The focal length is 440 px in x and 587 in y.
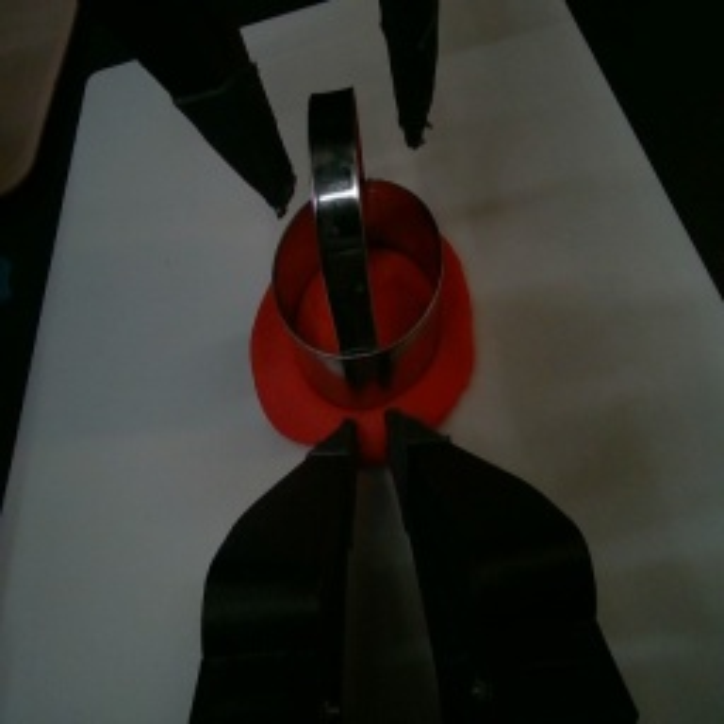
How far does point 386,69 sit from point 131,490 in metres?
0.186

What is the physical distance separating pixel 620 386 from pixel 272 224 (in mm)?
144

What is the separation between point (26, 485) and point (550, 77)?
25.6cm

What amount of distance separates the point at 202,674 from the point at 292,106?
8.03 inches

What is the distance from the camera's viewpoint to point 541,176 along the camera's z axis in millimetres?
183

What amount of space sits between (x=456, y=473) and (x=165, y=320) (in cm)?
13.7

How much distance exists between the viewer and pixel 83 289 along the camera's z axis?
0.643 ft

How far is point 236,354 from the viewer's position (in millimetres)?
172

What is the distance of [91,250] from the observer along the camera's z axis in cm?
20.4

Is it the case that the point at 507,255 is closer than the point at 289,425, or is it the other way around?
the point at 289,425

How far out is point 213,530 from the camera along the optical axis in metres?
0.147

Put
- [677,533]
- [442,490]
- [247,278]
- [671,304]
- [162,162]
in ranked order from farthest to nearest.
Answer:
[162,162] → [247,278] → [671,304] → [677,533] → [442,490]

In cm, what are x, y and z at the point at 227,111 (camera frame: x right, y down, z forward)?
(-3.3, -4.6, 10.6)

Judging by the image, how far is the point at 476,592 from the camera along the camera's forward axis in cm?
7.2

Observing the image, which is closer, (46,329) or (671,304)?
(671,304)

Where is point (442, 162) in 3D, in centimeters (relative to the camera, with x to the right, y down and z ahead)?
(3.5, -6.6, 19.4)

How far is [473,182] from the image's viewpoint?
0.187 m

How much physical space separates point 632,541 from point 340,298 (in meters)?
0.100

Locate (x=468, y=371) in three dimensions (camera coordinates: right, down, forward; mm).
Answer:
(35, 2, 147)

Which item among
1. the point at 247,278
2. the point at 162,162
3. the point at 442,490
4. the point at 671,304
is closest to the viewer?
the point at 442,490

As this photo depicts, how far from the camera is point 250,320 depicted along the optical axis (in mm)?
177

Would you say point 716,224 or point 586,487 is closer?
point 586,487

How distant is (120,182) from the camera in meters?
0.219
